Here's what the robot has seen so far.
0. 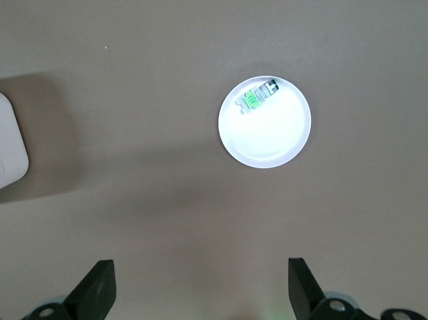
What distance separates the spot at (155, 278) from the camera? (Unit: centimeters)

About 68.8 centimeters.

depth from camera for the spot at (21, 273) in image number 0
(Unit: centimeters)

About 70.3 centimeters.

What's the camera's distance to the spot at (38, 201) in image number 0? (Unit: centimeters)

About 66.2 centimeters.

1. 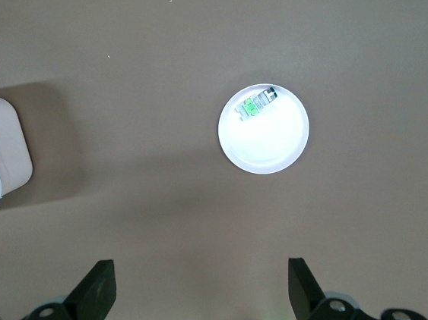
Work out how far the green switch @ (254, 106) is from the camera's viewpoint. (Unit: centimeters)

About 57.5 centimeters.

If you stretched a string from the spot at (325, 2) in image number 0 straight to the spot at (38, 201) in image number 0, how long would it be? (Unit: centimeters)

About 72.9 centimeters.

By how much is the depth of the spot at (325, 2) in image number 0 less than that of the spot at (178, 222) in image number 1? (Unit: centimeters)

11.8 centimeters.

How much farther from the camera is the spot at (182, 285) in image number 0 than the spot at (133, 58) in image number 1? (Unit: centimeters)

9.0 centimeters.

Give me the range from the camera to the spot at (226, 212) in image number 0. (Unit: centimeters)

About 64.3 centimeters.

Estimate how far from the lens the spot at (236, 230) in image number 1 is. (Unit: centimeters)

About 65.8 centimeters.

